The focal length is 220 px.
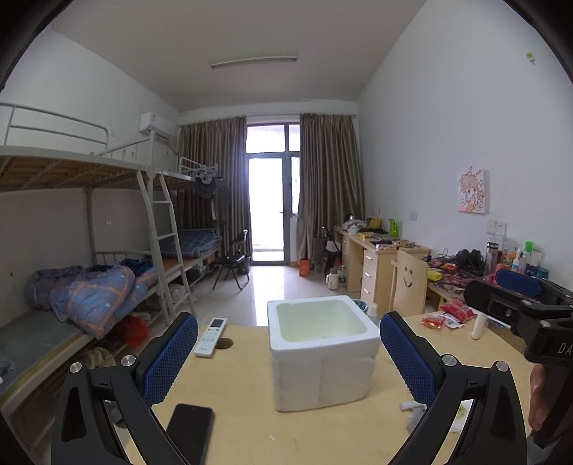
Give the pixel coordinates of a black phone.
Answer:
(189, 431)

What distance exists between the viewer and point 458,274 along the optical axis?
3.200 ft

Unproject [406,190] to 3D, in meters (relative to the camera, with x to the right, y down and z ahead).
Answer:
(1.296, -0.645, 2.120)

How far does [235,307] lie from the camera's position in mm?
2323

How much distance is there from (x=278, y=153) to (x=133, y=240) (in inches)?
110.21

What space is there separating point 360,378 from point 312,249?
3.313 metres

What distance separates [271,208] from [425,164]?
2.728m

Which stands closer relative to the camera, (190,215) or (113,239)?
(113,239)

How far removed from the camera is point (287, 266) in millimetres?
3926

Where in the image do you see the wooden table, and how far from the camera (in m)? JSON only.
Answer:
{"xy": [242, 428], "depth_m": 0.279}

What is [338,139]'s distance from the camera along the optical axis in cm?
345.8

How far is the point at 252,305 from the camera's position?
240.7 cm

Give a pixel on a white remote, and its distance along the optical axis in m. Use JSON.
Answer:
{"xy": [210, 336], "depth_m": 0.539}

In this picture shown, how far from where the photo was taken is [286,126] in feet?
11.725

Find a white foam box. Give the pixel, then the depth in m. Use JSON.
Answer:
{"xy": [322, 352], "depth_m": 0.295}

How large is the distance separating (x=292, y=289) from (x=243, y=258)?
79.8 cm

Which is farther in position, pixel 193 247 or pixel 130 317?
pixel 193 247

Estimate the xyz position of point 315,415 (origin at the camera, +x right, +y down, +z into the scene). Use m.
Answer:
(0.049, 0.300, 0.313)

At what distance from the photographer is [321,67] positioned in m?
2.313

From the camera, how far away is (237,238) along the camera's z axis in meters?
2.840

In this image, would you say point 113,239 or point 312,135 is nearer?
point 113,239
